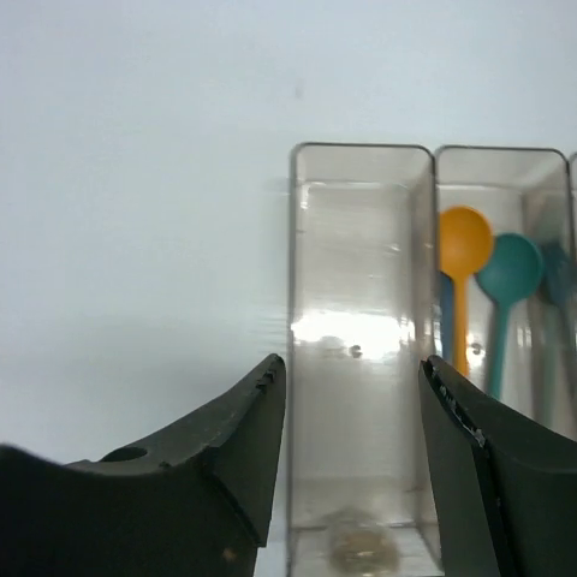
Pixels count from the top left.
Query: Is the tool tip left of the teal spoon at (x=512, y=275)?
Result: Yes.
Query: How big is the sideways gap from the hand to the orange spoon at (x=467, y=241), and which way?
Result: Right 0.070 m.
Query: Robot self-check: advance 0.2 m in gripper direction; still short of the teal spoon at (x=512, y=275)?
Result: No.
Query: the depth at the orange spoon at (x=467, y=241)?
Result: 0.292 m.
